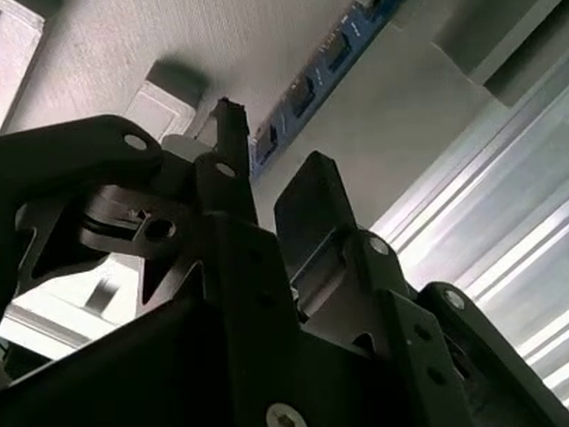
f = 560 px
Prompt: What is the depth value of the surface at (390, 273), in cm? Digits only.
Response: 12.1

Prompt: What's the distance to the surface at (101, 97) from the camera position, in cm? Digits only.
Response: 16.4

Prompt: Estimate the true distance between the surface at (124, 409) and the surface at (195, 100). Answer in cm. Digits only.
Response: 10.9

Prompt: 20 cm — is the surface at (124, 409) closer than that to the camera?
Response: yes

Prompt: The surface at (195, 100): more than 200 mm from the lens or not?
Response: no

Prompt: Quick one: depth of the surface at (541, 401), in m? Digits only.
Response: 0.107

